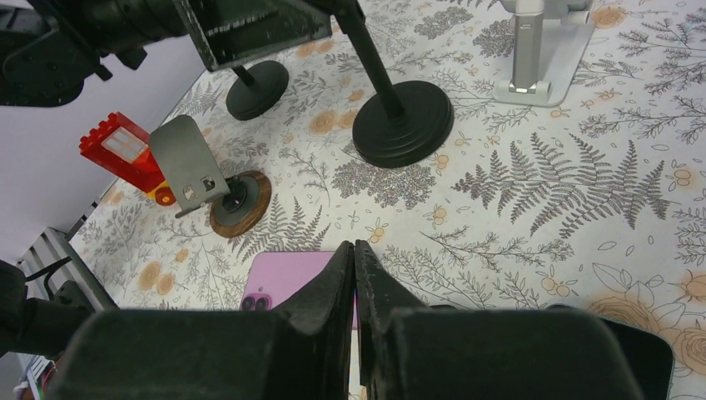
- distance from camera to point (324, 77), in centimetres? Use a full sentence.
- In camera coordinates, point (324, 77) has a depth of 51.4 centimetres.
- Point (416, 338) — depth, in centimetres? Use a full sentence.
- Measured from the camera, point (416, 338) is 3.2 centimetres away.
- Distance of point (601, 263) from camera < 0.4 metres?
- yes
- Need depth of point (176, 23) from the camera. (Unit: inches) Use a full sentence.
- Relative to the camera, point (176, 23) sits at a depth of 10.9 inches.
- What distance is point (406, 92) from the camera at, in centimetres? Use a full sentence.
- The z-distance from the camera to point (406, 92) is 40.1 centimetres.
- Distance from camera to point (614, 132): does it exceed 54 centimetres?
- no
